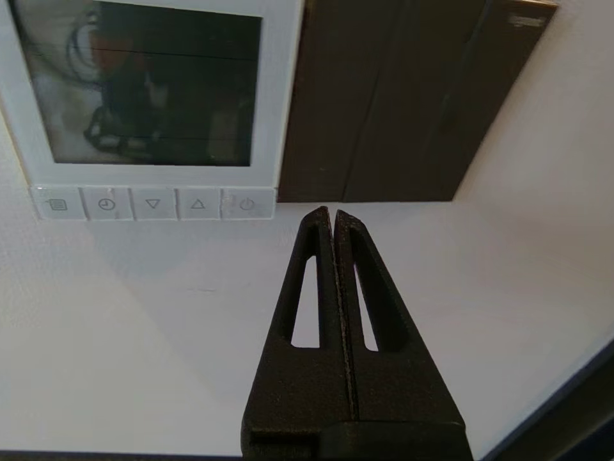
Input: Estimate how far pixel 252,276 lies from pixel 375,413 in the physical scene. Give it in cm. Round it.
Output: About 14 cm.
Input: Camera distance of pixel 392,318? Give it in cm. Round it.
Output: About 9 cm.
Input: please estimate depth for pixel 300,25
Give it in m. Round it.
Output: About 0.12 m.
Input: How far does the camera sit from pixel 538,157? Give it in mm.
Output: About 192 mm.
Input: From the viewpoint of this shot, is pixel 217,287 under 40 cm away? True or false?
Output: True.
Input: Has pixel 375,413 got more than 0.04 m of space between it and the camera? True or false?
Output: True.
